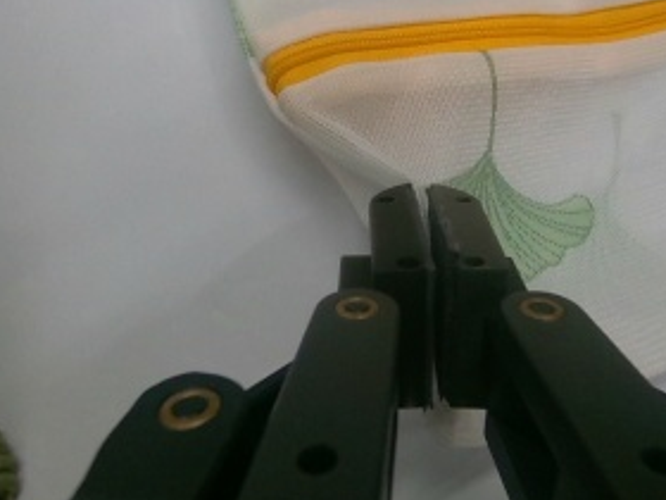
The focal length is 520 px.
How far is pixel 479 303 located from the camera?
77mm

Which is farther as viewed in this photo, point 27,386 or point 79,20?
point 79,20

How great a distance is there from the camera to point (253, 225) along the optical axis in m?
0.13

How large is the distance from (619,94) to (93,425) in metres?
0.15

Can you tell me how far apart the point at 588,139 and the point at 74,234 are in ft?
0.42

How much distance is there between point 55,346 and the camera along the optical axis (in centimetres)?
11.7

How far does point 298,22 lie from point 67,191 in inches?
2.80

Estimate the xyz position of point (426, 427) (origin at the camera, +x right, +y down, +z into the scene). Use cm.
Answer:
(1.8, 3.3, 9.6)

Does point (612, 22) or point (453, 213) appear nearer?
point (453, 213)

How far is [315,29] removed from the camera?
0.431 feet

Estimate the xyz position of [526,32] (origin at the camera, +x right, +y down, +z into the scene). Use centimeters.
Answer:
(5.3, -6.0, 13.6)

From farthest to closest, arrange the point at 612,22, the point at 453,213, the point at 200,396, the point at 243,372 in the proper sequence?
the point at 612,22 → the point at 243,372 → the point at 453,213 → the point at 200,396

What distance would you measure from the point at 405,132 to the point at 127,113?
72 mm

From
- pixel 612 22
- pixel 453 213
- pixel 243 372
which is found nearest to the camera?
pixel 453 213

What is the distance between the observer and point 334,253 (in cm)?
12.2

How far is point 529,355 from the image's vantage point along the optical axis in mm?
63

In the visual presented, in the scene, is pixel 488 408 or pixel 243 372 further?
pixel 243 372

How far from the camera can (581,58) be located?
134mm

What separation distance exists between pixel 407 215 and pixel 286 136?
48 mm

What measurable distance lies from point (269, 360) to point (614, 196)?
0.293ft

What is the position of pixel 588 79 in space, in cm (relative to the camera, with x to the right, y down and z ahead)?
(6.9, -4.6, 13.1)

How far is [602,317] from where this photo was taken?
10.4cm

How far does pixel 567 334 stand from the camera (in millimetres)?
66
